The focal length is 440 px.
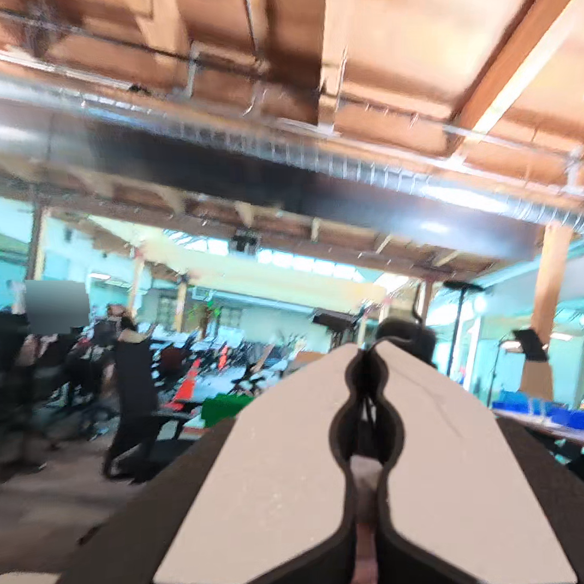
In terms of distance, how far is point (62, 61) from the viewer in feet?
15.144

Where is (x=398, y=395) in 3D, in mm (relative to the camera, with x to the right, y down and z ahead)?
(25, 25, 96)

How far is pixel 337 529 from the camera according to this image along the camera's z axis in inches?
2.53

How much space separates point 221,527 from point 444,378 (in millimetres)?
61

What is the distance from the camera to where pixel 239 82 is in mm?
4433

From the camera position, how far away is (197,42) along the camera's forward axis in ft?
14.271

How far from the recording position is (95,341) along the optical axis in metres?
4.384

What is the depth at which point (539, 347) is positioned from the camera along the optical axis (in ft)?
7.594

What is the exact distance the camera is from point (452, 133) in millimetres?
4279

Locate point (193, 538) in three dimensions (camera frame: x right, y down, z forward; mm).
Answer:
(-15, 40, 67)

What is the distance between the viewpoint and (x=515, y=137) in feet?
13.859

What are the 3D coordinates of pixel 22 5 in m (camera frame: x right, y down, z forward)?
(-1.980, -2.080, 4.402)

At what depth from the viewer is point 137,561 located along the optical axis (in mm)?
64
